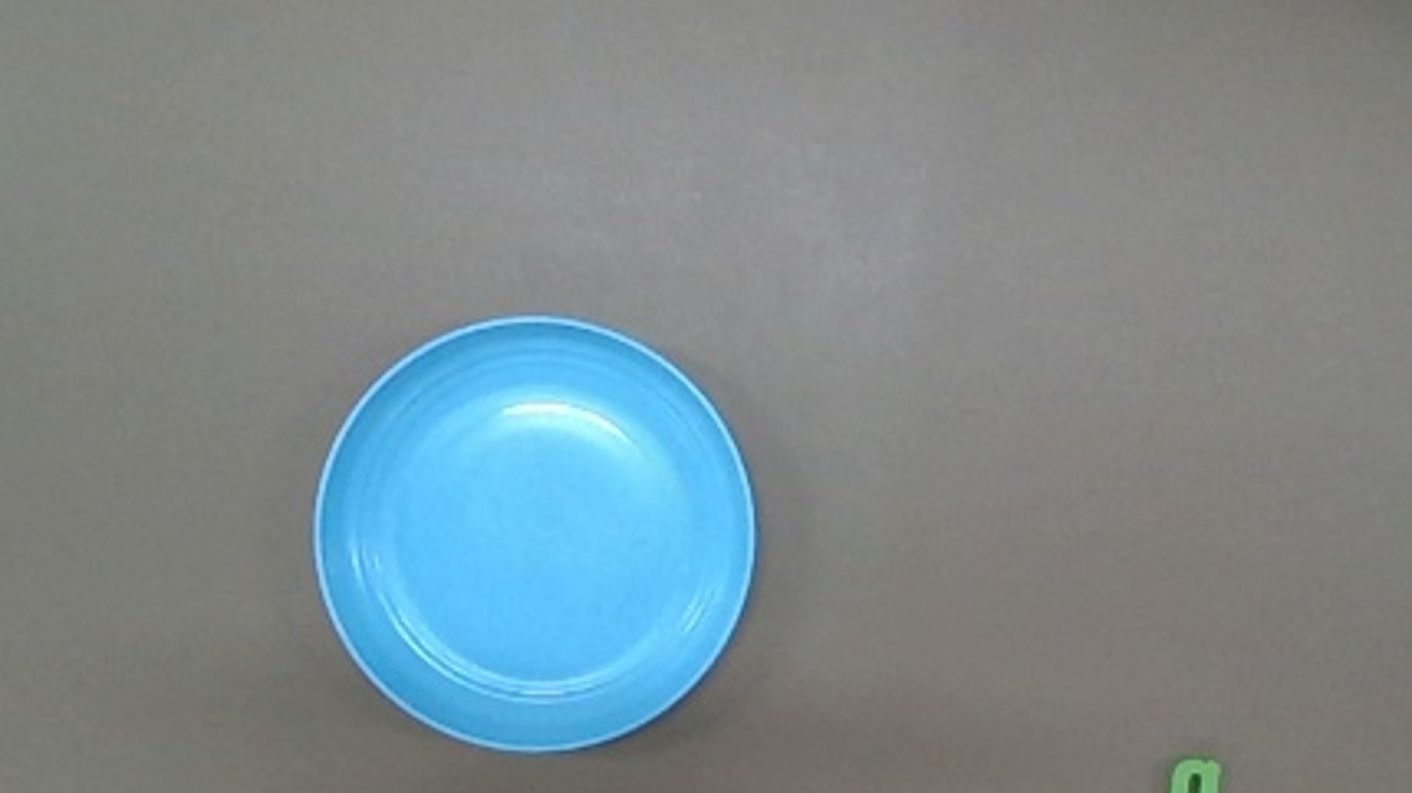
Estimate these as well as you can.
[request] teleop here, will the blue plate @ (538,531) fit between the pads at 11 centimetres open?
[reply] no
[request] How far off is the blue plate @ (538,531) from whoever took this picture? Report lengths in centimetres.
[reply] Estimated at 59.6 centimetres.
